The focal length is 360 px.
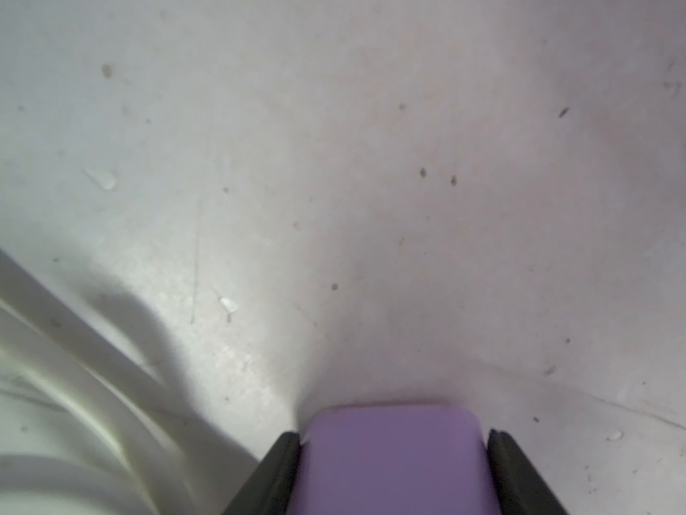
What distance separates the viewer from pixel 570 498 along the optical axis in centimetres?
11.8

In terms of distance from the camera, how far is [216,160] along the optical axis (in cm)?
7.5

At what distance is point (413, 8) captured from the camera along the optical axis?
2.54 inches

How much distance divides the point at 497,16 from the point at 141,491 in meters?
0.139

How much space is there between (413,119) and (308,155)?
2.3 centimetres

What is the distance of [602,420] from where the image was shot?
4.13 inches

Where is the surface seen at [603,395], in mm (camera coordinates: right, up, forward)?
(82, -41, 101)

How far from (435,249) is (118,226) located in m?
0.067

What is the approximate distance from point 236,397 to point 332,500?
0.116ft

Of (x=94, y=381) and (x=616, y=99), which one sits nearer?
(x=616, y=99)

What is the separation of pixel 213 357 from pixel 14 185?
49 millimetres

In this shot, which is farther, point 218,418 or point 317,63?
point 218,418

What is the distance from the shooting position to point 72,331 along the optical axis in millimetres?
89

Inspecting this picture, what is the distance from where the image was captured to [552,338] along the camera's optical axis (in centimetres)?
9.3

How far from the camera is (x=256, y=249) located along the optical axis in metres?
0.082

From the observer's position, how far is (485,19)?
0.212 ft

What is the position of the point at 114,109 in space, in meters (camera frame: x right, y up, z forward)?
(-0.040, 0.025, 0.071)

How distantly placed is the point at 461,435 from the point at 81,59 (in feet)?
0.343

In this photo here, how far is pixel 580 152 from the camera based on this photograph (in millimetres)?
74

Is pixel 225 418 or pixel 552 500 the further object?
pixel 225 418

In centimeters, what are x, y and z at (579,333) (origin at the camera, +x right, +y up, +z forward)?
(6.7, -2.0, 9.2)
